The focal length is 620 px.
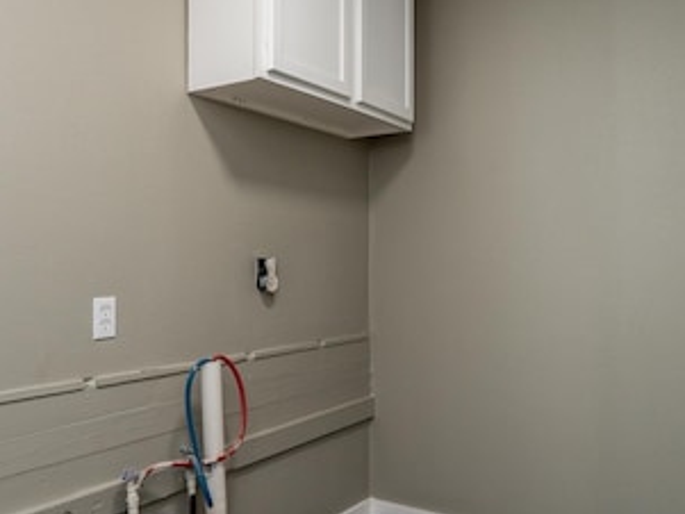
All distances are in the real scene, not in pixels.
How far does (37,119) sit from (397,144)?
166 cm

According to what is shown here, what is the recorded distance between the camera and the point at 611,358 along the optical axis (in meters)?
2.40

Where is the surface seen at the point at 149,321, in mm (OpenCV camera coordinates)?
(-604, 203, 1958)

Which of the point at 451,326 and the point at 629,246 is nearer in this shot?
the point at 629,246

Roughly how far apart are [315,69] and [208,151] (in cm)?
46

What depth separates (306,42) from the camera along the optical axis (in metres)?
2.06

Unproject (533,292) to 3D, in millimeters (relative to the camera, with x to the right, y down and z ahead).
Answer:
(808, 148, 2575)

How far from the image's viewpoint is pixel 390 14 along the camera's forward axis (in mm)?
2505

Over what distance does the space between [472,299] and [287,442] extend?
1004mm

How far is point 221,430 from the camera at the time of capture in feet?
6.72

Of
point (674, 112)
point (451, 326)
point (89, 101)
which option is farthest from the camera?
point (451, 326)

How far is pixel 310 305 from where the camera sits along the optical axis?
8.65 feet

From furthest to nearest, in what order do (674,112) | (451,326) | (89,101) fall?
1. (451,326)
2. (674,112)
3. (89,101)

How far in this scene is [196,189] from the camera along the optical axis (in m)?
2.11

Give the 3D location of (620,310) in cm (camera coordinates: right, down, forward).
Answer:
(109, 21, 238)

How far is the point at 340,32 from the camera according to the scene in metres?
2.21

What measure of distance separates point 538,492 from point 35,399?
196 cm

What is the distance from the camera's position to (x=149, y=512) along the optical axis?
1957 millimetres

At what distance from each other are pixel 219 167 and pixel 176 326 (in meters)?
0.58

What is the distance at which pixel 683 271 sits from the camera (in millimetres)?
2262

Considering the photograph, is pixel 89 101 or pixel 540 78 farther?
pixel 540 78

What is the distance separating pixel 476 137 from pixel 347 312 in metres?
0.98

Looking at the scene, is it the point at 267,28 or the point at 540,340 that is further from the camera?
the point at 540,340
